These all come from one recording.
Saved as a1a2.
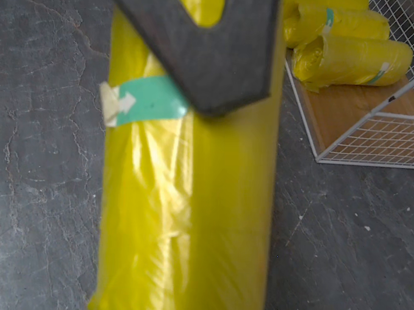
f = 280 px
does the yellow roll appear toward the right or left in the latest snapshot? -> Right.
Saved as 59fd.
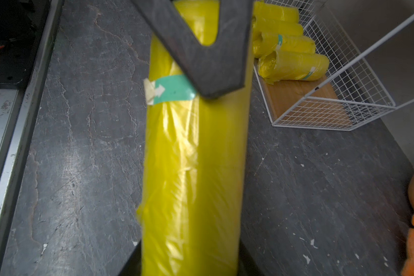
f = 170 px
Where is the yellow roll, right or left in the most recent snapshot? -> Right.
